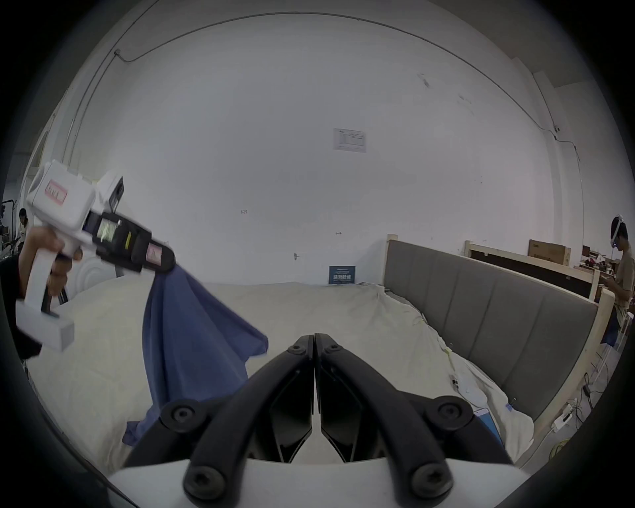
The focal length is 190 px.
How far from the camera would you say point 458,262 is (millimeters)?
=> 534
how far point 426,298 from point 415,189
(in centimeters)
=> 87.2
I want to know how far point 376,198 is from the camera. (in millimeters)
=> 1191
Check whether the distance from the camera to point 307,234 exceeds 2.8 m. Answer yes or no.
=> No
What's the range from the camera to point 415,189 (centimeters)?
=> 120.2
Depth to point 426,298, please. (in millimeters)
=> 695
